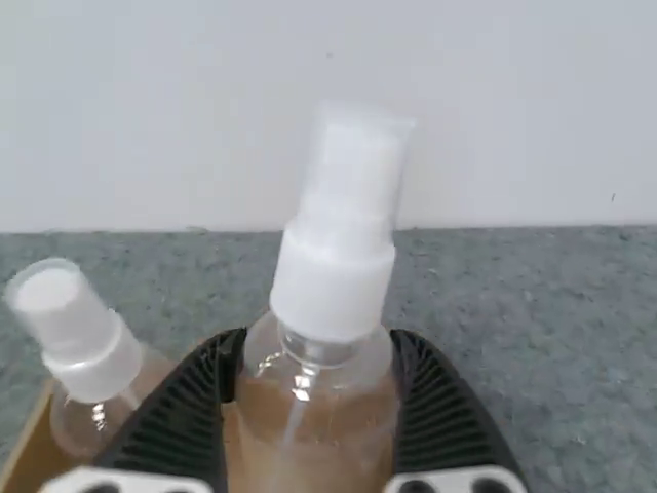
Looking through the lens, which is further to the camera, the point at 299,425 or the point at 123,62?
the point at 123,62

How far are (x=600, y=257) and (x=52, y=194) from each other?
0.41 metres

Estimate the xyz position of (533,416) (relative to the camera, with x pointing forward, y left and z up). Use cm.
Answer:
(26.5, -11.2, -9.7)

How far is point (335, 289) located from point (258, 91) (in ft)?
0.74

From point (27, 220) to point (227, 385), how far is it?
0.33 metres

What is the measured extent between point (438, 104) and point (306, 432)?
9.97 inches

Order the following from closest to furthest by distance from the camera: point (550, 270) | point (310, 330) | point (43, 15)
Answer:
point (310, 330)
point (43, 15)
point (550, 270)

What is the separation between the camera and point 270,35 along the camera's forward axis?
26.7 centimetres

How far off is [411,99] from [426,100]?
10 mm

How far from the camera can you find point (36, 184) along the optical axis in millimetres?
328

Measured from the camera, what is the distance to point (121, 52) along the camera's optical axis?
0.884 ft

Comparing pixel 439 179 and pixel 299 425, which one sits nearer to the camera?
pixel 299 425

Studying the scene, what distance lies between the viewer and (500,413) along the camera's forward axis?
26.7cm

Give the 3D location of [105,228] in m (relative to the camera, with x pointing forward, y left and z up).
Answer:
(0.360, 0.180, 0.014)

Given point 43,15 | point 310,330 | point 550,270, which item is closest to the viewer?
point 310,330

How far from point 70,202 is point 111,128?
76 mm

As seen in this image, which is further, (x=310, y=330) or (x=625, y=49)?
(x=625, y=49)

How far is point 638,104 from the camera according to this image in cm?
31.2

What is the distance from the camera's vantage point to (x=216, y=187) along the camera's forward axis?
340mm

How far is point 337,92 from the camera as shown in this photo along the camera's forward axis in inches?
11.76

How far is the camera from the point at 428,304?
12.80 inches

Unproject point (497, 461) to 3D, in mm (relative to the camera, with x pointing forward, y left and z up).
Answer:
(79, -27, -37)

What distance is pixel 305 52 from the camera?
27.7cm
